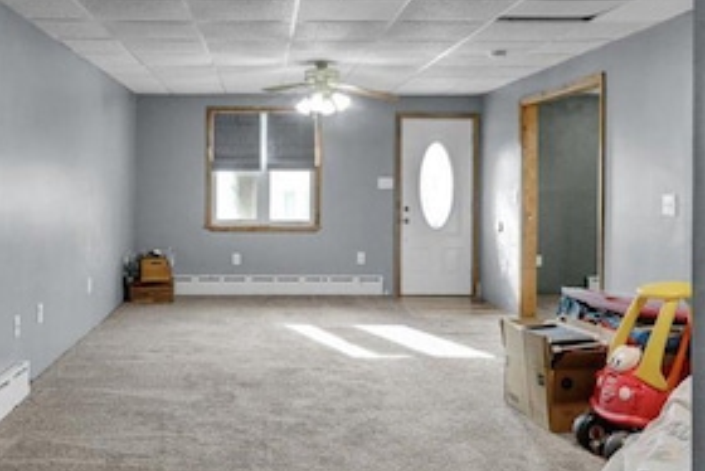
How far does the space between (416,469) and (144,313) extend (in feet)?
15.2

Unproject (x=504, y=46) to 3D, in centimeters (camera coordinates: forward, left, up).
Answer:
(590, -113, 145)

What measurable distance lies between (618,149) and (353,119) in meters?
3.75

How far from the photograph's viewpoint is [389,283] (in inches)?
365

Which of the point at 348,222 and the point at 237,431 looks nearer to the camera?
the point at 237,431

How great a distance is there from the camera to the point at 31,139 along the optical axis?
4.81 meters

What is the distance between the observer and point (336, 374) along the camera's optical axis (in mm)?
5509

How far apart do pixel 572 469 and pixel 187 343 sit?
3454 millimetres

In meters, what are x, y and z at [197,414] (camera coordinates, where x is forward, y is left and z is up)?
(4.44, 0.92, -1.03)

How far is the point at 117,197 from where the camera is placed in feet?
25.3

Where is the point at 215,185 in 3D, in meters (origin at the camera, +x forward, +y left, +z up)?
(9.00, 1.67, 0.61)

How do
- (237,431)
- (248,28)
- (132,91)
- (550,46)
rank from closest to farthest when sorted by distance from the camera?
(237,431) < (248,28) < (550,46) < (132,91)

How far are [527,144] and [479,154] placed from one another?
1.41 metres

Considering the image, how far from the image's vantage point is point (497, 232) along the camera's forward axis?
8.69m

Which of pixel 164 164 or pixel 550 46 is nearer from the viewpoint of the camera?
pixel 550 46

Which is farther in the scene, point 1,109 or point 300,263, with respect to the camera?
point 300,263

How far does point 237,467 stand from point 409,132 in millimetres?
6099

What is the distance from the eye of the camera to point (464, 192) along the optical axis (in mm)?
9267

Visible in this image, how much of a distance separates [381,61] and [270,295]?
3.56m

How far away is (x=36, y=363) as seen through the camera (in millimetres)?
5054

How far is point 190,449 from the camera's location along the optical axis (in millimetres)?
3861

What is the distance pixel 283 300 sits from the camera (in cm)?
876

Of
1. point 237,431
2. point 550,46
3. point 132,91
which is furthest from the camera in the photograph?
point 132,91
